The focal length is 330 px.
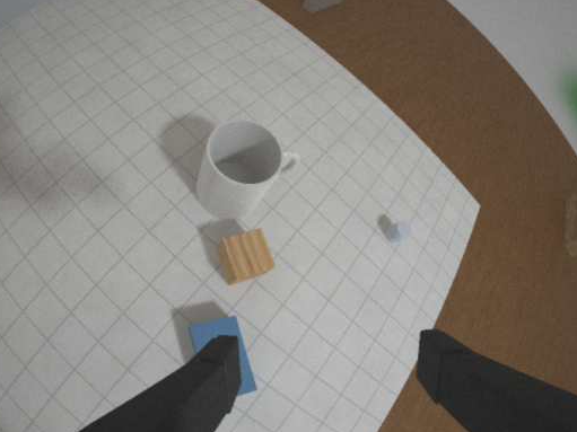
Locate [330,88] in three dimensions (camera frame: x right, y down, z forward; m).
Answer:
(0.073, -0.228, 0.554)

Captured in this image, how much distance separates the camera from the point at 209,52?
488 mm

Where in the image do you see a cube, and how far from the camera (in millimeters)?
(245, 256), 346 millimeters

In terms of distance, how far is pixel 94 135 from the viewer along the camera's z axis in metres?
0.374

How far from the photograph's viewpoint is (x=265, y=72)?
0.513m

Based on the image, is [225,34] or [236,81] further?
[225,34]

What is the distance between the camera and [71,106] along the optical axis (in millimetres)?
374

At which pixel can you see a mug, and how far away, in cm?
[241,162], 42.4 cm

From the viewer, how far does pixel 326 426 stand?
34.9 centimetres

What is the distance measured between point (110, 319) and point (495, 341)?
1.999 m

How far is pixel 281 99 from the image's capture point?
19.80 inches

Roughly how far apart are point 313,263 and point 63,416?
36.1 centimetres

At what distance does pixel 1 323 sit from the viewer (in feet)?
0.846

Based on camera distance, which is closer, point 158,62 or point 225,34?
point 158,62

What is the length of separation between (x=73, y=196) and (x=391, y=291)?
0.444 metres

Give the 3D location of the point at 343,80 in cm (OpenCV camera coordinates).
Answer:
(10.2, -25.5, 57.6)

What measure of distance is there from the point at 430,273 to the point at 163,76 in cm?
51.9

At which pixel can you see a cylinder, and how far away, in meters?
[398,231], 0.454 meters

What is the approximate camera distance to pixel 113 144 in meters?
0.380
